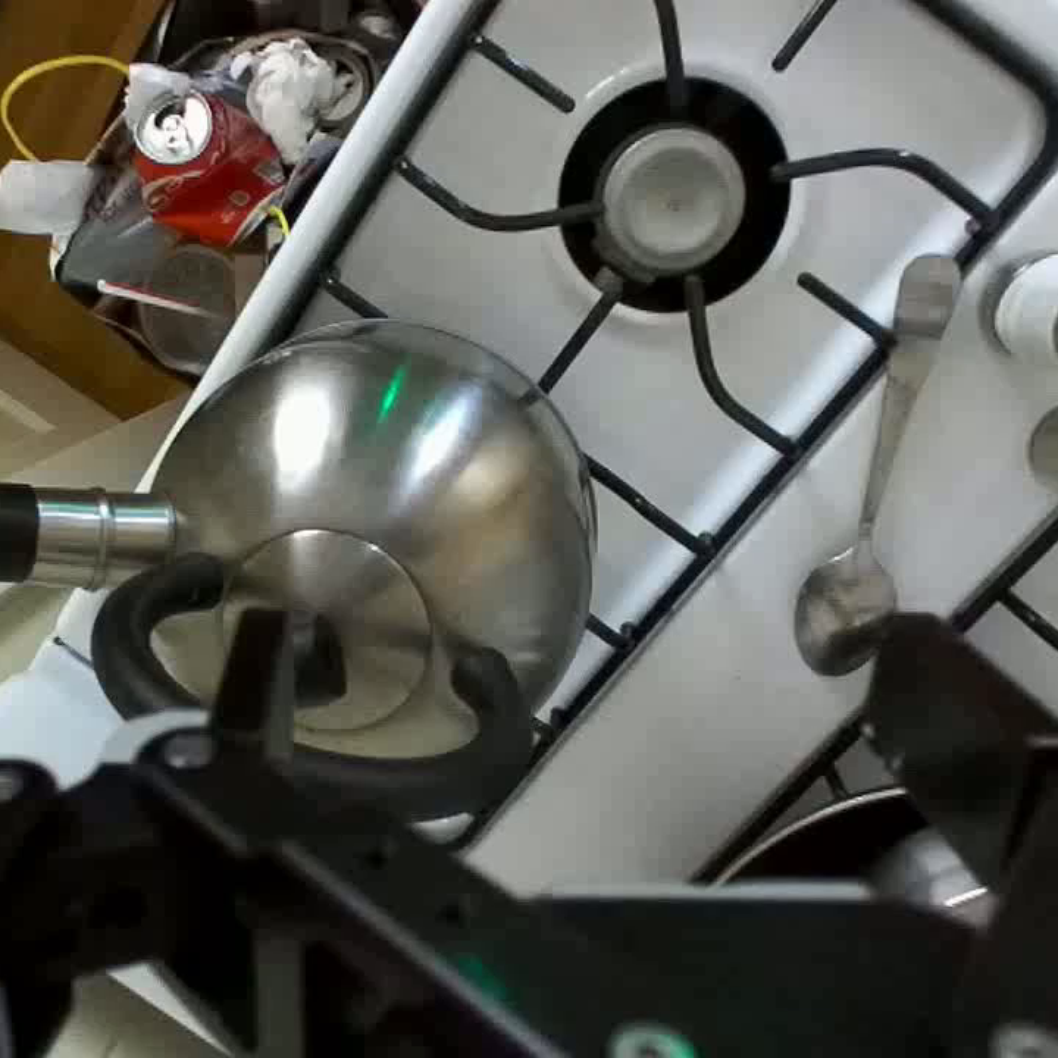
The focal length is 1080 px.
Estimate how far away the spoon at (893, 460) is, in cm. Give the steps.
Real span ≈ 18.9 cm
Opposite edges: (824, 673), (957, 265)
Span in pixels = √((957 − 824)² + (673 − 265)²) = 429 px
Distance from the camera = focal length × real span ÷ span in pixels = 1080 × 18.9 ÷ 429 = 47.6 cm
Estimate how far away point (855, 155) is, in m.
0.460
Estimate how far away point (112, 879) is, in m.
0.112
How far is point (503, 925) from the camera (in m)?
0.084
